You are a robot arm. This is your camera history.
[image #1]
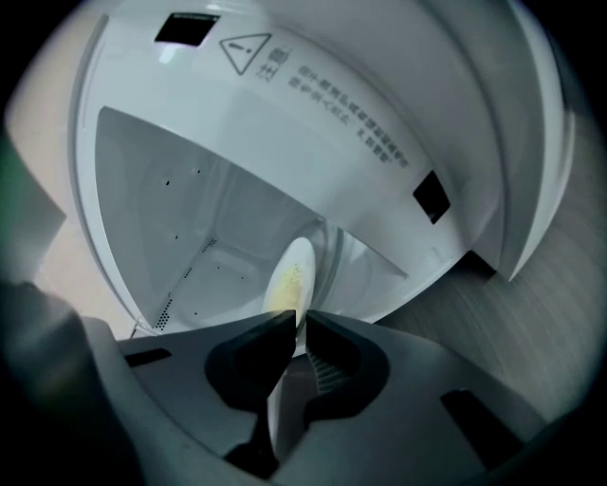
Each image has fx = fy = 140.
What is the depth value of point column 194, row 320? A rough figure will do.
It's 204 mm away.
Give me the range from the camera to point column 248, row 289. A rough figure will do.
I'd say 331 mm.
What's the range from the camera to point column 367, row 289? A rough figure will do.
That's 104 mm.
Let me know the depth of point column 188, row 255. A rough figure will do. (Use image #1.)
Roughly 255 mm.
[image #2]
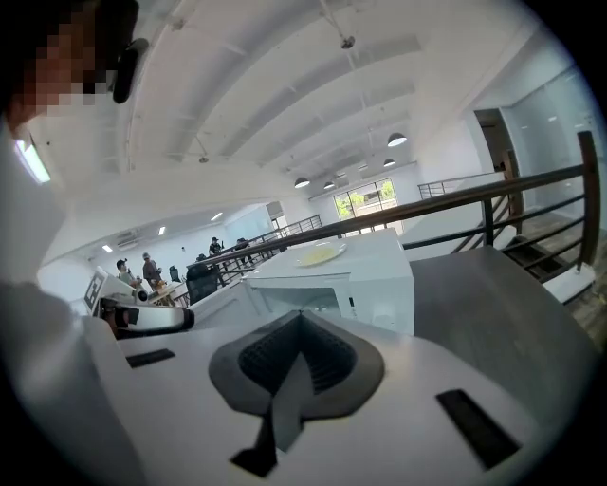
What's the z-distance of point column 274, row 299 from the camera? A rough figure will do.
It's about 520 mm away.
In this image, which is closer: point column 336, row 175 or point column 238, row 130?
Point column 238, row 130 is nearer the lens.
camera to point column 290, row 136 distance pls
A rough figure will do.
I'd say 3763 mm.
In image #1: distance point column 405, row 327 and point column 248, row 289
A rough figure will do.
I'd say 324 mm.
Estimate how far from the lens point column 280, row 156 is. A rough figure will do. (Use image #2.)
The depth is 4685 mm.
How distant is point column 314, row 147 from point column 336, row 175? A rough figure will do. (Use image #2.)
roughly 2123 mm
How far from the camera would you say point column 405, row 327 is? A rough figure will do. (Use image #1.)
Close to 96 mm.
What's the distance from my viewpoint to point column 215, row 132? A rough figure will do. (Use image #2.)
I'd estimate 2577 mm.
